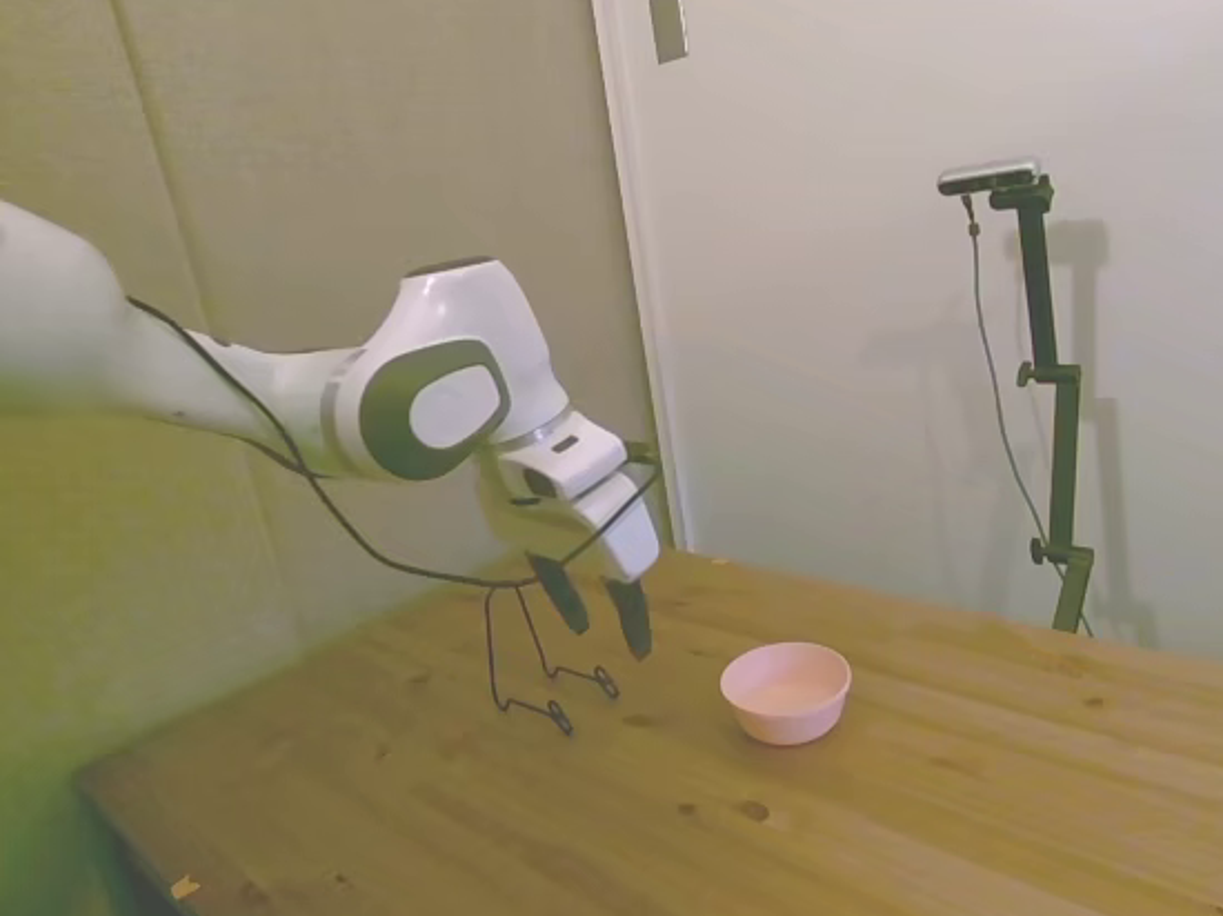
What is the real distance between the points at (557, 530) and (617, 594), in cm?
7.0
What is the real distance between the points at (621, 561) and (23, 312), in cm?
38.0
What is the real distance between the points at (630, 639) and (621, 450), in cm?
17.2
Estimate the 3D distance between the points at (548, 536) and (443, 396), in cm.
18.4
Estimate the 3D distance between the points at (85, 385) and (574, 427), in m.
0.31
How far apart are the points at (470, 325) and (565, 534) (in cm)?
18.3
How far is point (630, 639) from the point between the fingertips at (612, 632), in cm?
5.2
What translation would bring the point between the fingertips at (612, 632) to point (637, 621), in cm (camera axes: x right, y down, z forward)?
2.6, -2.1, -5.0
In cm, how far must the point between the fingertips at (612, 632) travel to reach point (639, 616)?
6.2
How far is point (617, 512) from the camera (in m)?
0.64
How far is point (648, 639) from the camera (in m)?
0.73
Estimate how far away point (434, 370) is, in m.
0.57
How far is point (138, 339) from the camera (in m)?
0.51
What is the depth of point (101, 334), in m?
0.43
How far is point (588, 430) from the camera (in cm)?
66.6
